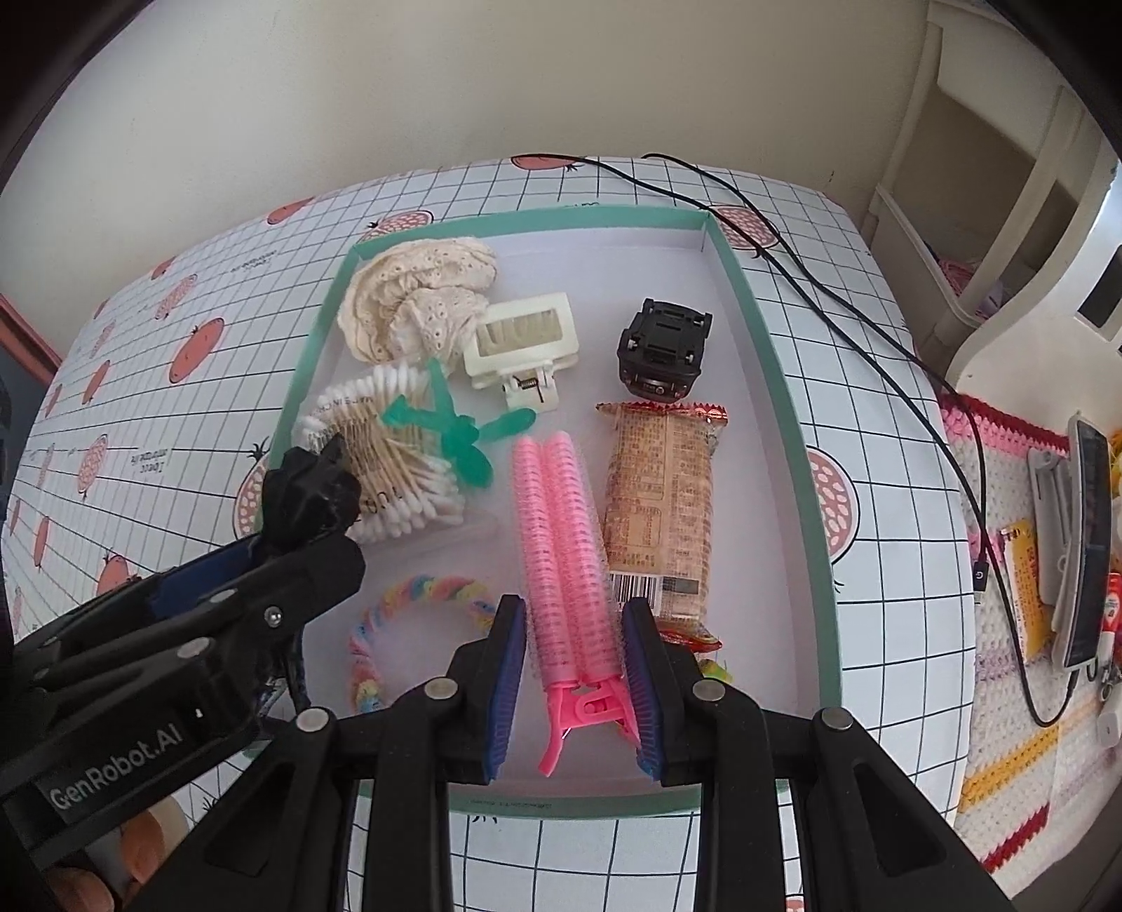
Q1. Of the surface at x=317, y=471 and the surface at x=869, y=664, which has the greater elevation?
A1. surface at x=317, y=471

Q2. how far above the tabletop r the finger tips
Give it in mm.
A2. 35

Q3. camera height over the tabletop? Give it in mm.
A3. 168

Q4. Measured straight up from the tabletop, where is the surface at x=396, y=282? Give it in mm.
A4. 43

